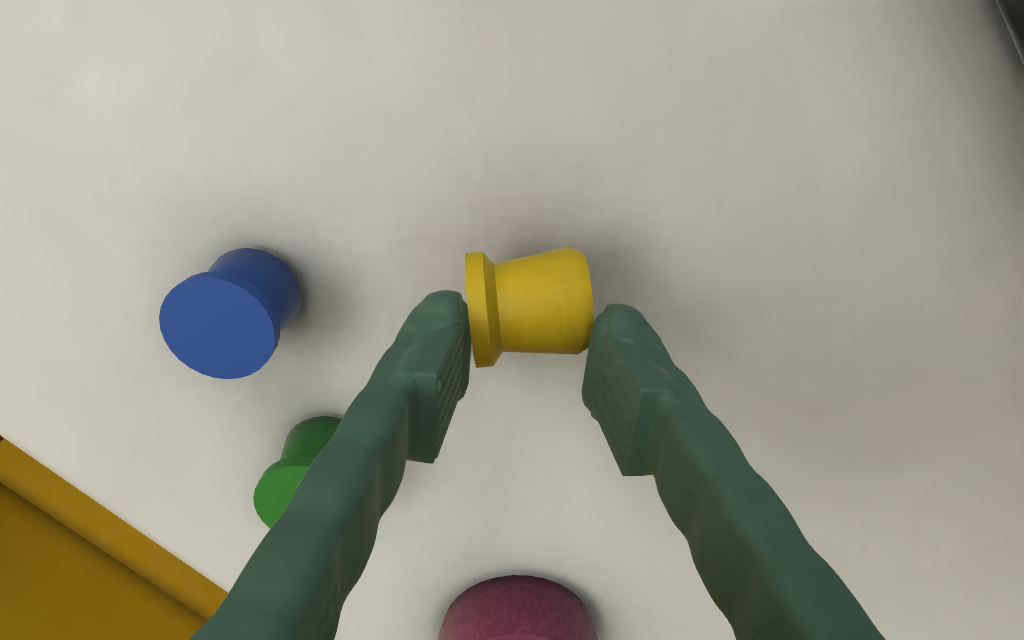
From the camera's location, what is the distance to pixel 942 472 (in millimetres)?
252

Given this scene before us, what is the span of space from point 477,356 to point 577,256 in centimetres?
4.0

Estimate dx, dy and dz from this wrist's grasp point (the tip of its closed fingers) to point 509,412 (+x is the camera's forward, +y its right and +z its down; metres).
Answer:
(0.061, -0.006, 0.027)

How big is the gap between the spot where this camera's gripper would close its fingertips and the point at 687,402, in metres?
0.05

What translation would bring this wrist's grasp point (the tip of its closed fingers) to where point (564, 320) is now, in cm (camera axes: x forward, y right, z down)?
(-0.9, 1.0, -0.9)

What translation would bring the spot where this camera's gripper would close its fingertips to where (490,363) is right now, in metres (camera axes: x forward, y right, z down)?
(-0.002, -0.011, 0.003)

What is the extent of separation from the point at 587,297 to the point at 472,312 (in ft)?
0.10

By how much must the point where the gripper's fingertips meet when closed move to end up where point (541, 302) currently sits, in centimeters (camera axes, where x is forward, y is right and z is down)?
(-1.0, 0.3, -1.4)

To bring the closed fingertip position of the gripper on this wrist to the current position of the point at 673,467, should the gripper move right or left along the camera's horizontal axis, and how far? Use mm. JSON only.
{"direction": "right", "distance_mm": 30}

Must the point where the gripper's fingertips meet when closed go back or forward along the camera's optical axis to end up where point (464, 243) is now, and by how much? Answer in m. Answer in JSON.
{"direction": "forward", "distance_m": 0.032}

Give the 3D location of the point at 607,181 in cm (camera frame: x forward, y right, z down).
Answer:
(20.0, 3.1, -4.5)

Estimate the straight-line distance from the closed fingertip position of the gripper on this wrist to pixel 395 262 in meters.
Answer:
0.06

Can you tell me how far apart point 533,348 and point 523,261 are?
2.5 centimetres

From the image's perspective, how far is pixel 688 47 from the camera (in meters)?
0.18

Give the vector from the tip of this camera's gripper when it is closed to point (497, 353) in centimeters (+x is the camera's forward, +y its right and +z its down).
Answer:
(-0.2, -0.9, 0.1)

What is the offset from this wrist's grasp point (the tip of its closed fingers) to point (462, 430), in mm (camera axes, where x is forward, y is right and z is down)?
(65, -24, 35)

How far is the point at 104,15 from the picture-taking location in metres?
0.18

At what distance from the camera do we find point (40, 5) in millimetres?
177

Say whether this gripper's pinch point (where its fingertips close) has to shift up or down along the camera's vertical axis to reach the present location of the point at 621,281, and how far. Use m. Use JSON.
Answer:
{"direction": "up", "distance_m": 0.022}

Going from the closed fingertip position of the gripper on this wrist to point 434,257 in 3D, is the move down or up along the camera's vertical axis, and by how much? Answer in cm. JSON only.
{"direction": "up", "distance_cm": 3.0}
